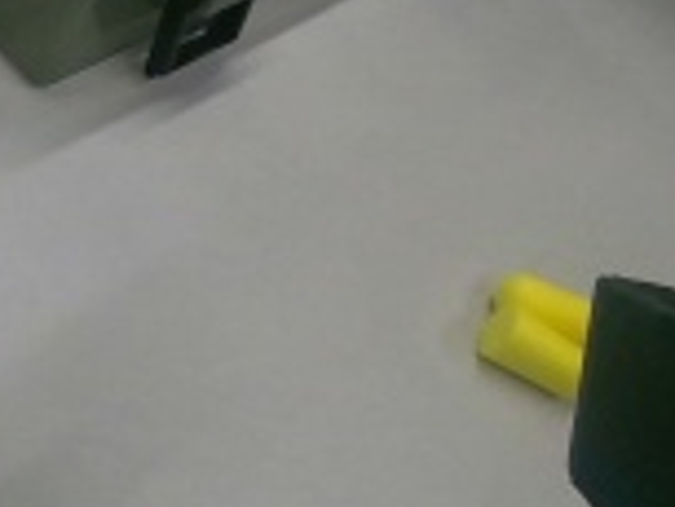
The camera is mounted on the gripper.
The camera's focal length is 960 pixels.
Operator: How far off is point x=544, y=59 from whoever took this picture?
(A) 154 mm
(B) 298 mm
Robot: (B) 298 mm
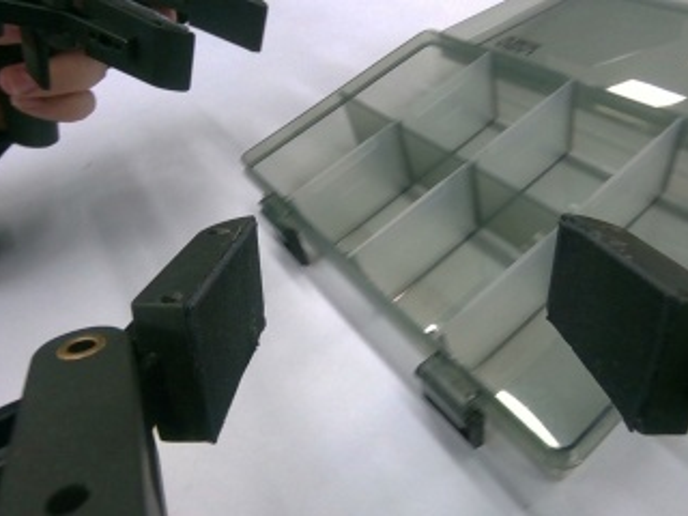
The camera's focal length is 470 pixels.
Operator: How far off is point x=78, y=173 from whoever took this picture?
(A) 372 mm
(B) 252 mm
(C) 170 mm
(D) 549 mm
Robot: (A) 372 mm
